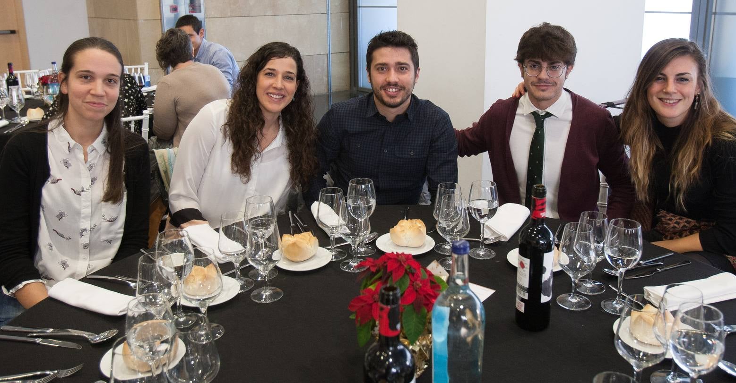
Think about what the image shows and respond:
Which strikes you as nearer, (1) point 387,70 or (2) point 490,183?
(2) point 490,183

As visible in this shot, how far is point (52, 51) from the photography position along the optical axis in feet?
22.5

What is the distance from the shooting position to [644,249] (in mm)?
1721

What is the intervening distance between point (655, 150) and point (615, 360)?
4.18ft

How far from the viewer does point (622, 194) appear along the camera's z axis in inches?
96.8

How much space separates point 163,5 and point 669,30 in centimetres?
472

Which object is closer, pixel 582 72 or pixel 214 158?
pixel 214 158

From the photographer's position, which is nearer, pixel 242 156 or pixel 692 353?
pixel 692 353

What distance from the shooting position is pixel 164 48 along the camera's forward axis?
4.30 meters

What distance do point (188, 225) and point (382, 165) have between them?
89 centimetres

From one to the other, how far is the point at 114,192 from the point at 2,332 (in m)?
0.78

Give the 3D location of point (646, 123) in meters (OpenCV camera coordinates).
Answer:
(1.06, -0.26, 2.23)

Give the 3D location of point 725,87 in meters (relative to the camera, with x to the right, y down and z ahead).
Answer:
(2.91, -0.85, 4.75)

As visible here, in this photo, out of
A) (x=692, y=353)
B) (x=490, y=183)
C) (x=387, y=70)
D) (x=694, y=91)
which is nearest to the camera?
(x=692, y=353)

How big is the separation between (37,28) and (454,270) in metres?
7.22

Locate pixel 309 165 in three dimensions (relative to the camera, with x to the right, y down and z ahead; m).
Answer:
(-0.24, -0.11, 2.44)

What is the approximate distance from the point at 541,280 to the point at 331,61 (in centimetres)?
629

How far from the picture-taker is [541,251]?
3.97ft

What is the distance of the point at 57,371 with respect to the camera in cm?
117

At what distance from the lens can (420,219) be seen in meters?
1.95

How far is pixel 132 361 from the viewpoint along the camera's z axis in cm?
100

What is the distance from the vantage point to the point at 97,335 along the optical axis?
1297 mm

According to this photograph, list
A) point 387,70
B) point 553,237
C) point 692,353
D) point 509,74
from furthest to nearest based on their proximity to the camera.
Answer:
point 509,74
point 387,70
point 553,237
point 692,353
